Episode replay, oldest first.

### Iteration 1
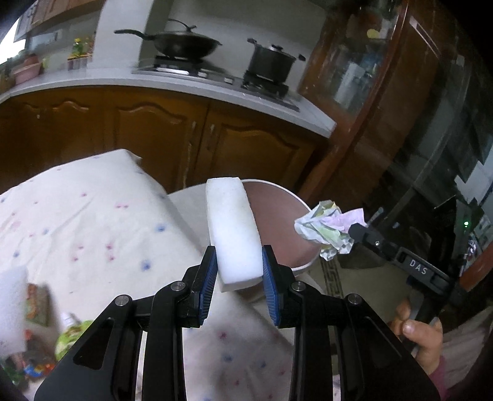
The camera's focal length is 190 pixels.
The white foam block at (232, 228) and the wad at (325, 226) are 14.4 centimeters apart.
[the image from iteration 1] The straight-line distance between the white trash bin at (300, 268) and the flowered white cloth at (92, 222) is 32.4 centimeters.

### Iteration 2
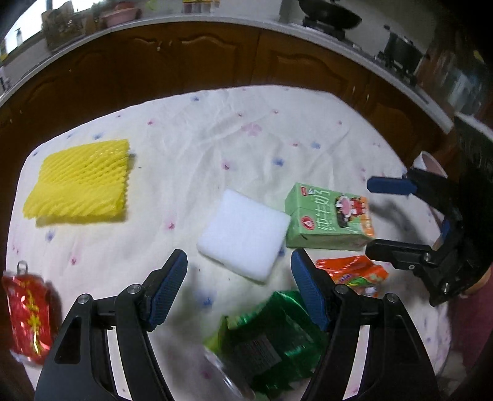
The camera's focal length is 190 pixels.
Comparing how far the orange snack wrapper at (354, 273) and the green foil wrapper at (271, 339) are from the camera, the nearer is the green foil wrapper.

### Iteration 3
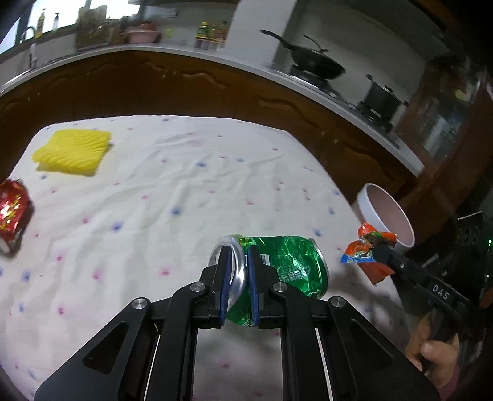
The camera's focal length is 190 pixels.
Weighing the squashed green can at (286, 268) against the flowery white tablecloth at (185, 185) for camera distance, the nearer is the squashed green can.
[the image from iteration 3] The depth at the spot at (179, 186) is 25.0 centimeters.
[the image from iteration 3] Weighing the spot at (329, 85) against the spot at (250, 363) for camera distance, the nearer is the spot at (250, 363).

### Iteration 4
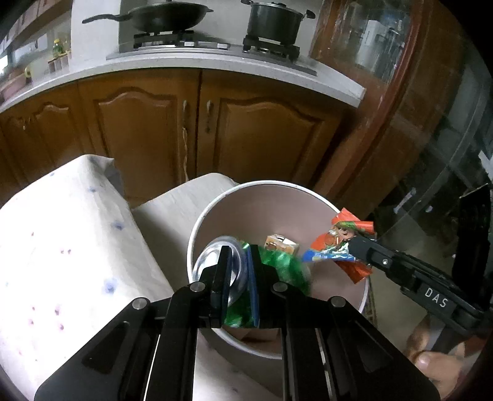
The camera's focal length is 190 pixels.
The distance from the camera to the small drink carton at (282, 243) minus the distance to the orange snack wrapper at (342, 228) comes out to 15.1 centimeters.
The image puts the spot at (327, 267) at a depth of 24.4 centimeters.
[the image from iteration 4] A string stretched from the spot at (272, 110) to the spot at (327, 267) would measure 46.7 centimeters.
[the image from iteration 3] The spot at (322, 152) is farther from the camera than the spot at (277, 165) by 44.8 centimeters.

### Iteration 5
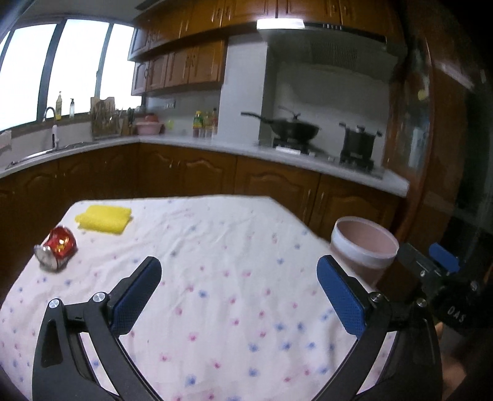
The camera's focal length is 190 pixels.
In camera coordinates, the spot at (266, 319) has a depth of 22.3 centimeters.
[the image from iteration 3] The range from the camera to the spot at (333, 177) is 85.2 centimeters.
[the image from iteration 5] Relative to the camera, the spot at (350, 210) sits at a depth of 84.4 centimeters.
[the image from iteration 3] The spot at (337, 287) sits 21.0 centimeters from the camera.
